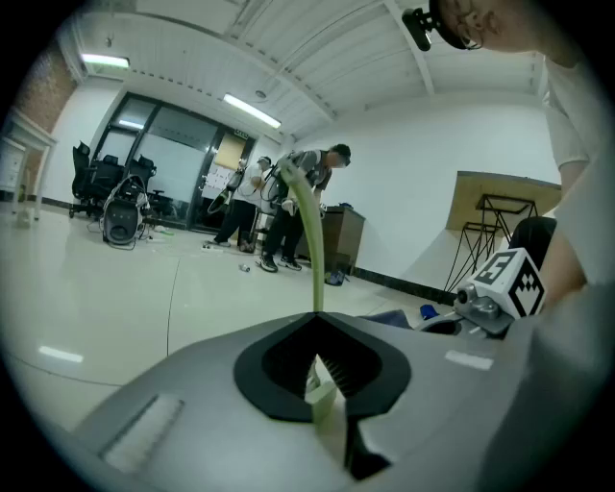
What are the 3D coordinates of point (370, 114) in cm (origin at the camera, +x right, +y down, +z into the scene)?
(96.8, -210.2, 178.3)

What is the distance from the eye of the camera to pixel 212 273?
2.476 feet

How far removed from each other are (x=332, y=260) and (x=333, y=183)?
4.811 ft

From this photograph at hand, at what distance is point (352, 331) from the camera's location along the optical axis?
0.250ft

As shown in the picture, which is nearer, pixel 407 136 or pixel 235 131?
pixel 407 136

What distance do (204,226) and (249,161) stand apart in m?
1.775

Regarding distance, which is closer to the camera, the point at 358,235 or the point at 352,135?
the point at 358,235

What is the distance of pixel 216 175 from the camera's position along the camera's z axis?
8.799 ft

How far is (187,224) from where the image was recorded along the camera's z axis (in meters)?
2.465

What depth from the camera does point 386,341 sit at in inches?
2.37

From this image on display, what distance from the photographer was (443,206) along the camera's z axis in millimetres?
1110

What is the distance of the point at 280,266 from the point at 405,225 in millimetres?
1373

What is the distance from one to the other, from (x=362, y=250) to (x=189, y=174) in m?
3.526

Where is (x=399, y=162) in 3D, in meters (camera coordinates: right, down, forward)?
(1.072, -0.988, 1.461)

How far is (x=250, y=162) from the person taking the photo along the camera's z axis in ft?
9.673

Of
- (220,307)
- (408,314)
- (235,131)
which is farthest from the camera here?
(235,131)

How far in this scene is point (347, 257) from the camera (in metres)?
1.202

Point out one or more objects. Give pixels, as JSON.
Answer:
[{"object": "brush handle", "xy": [315, 240]}]
